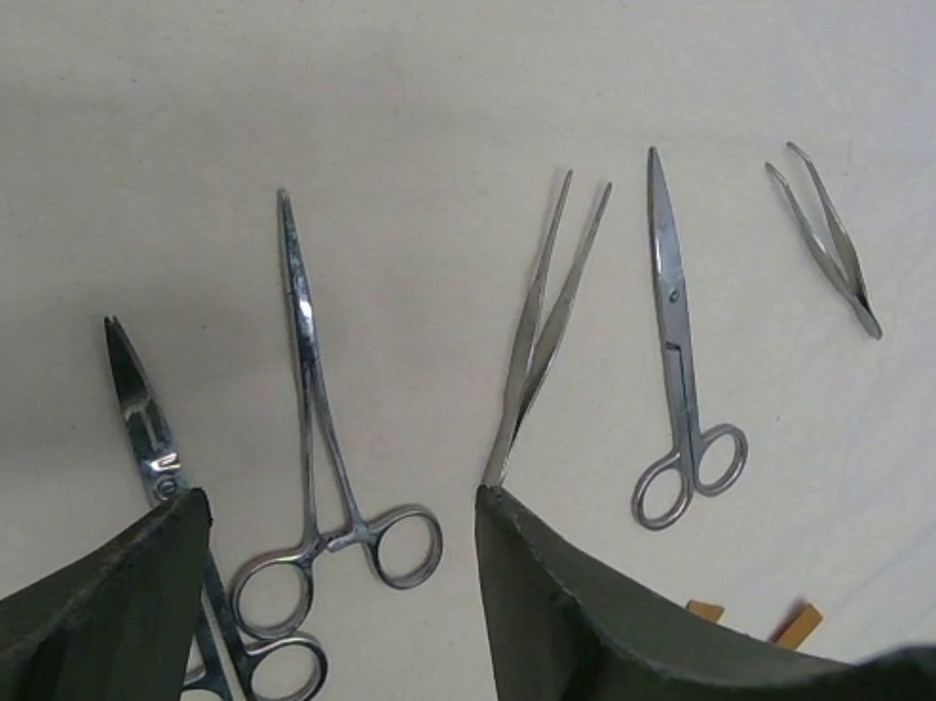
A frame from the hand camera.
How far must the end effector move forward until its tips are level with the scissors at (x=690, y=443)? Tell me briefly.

3.1 in along the approach axis.

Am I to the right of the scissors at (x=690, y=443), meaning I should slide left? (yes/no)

No

